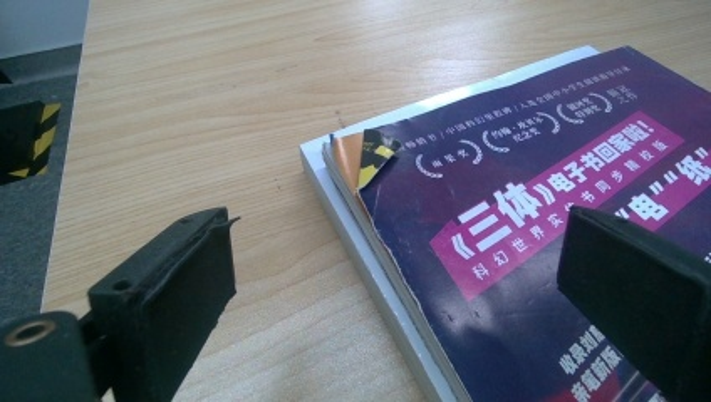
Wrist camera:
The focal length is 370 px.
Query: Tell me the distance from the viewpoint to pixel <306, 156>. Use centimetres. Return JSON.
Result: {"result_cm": 16.9}
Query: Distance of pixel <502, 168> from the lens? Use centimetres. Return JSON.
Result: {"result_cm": 15.0}
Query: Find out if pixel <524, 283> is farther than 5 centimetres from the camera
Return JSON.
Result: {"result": true}
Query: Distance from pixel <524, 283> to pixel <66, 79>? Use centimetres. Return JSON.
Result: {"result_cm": 158.2}
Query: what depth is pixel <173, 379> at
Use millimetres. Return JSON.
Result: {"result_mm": 65}
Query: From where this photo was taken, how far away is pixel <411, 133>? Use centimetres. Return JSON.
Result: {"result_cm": 16.0}
